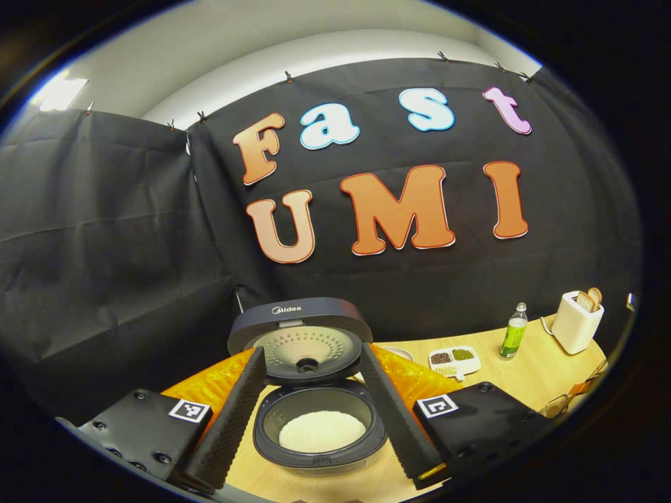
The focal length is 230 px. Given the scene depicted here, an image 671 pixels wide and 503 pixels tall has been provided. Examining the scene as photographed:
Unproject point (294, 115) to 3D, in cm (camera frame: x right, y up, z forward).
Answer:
(-14.9, 65.0, 76.6)

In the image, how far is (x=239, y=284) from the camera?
101.1cm

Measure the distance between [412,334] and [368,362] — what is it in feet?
2.670

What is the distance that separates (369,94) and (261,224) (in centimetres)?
77.7

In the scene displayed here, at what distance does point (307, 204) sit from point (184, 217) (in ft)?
1.940

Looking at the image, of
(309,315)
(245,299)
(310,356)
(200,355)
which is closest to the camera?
(309,315)

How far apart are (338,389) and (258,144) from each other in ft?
3.325

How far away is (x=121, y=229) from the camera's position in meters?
0.518

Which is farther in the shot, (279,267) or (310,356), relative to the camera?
(279,267)

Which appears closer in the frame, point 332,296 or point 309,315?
point 309,315

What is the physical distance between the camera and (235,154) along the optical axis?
0.854m

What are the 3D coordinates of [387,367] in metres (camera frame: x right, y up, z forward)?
(0.035, -0.080, 0.119)

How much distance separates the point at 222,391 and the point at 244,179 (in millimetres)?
962

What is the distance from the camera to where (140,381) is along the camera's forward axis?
1.393 feet

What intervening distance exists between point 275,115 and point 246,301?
101.8cm

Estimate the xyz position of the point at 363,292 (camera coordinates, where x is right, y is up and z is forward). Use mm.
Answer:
(109, -178, 843)

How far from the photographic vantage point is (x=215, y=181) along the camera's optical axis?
35.37 inches

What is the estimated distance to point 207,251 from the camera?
967 millimetres

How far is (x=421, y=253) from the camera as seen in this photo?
764mm

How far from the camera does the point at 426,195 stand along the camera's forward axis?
28.35 inches

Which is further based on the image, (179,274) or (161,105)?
(161,105)

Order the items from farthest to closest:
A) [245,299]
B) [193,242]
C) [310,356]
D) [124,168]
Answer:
[245,299]
[193,242]
[124,168]
[310,356]

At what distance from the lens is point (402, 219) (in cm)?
75.6
